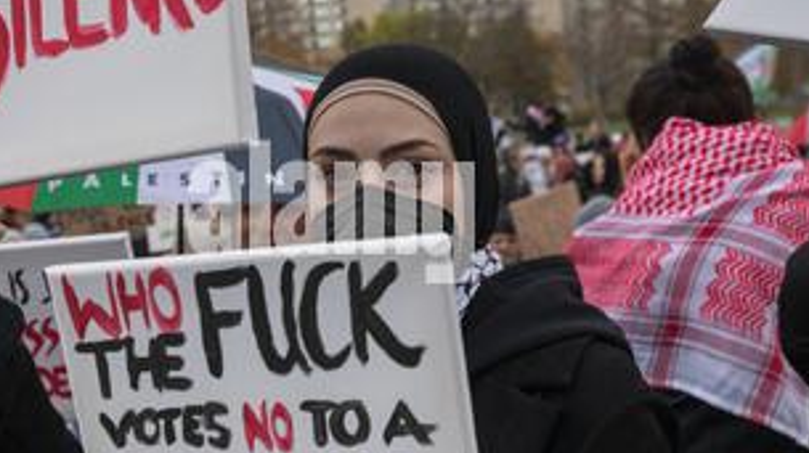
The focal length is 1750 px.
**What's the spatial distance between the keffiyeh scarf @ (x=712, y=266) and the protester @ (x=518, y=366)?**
0.78 m.

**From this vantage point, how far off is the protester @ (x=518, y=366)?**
1.96 m.

